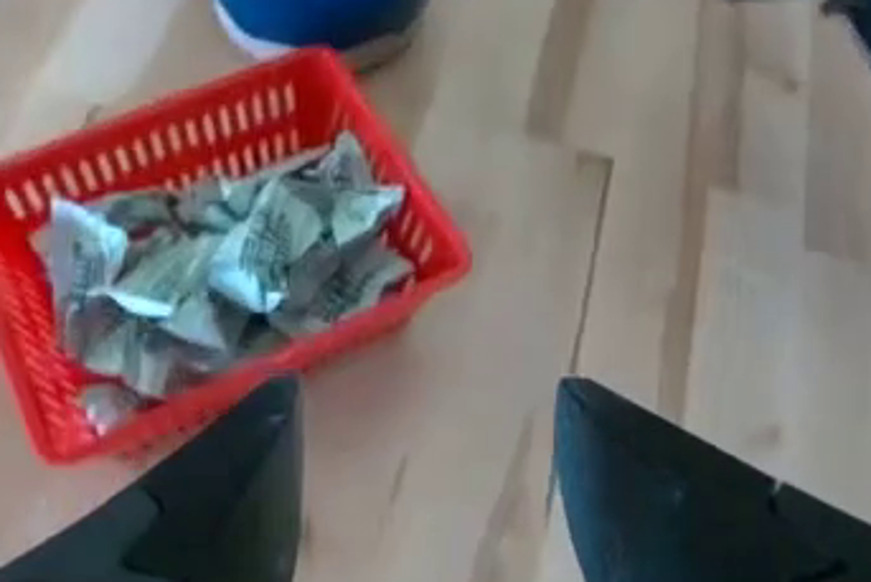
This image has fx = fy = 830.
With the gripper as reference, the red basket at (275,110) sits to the left.
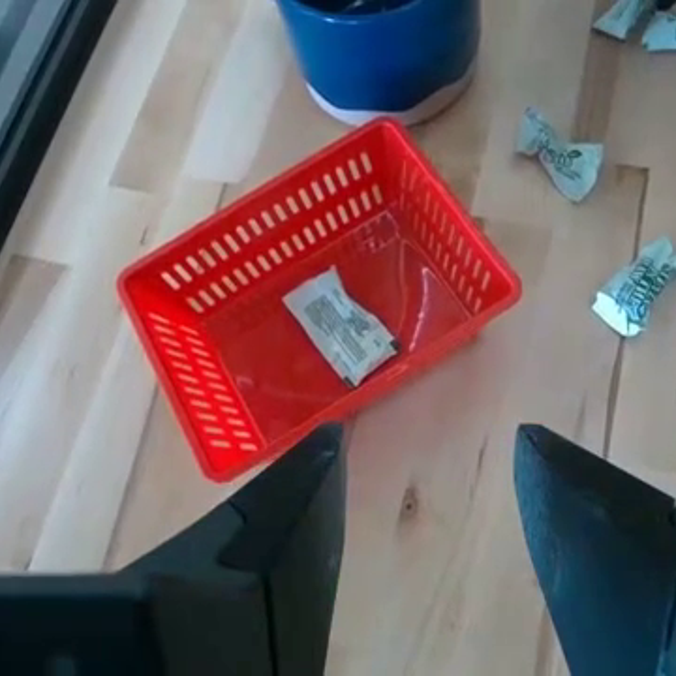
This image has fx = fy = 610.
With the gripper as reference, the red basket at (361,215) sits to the left.
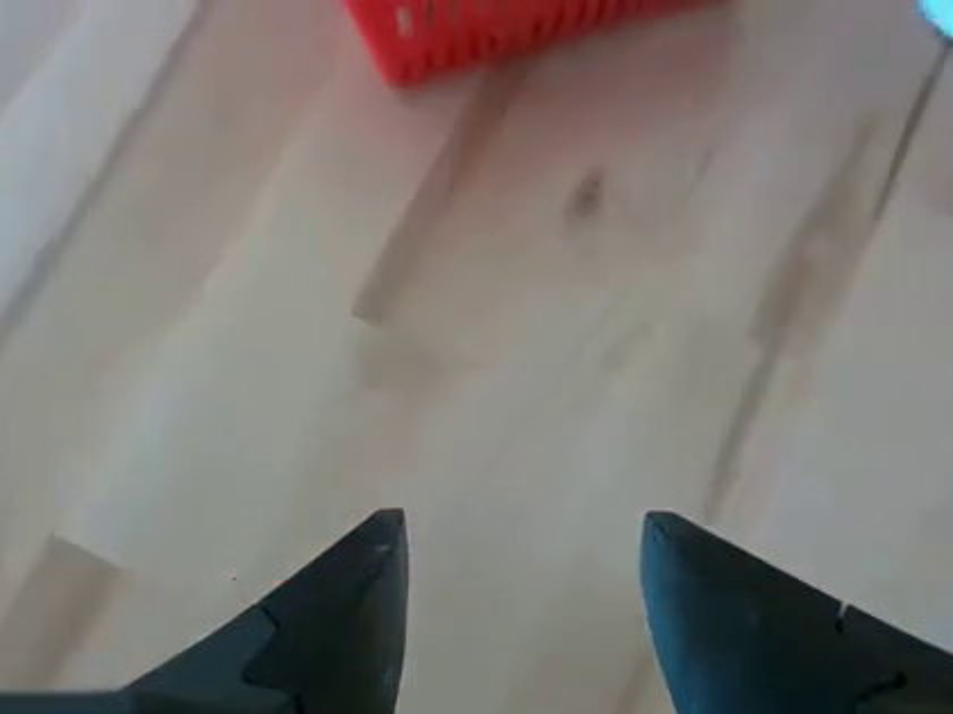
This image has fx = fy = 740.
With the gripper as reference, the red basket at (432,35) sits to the left.
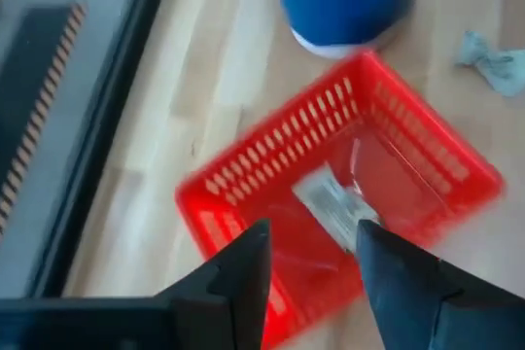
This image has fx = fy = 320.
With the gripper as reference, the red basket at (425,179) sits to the right.
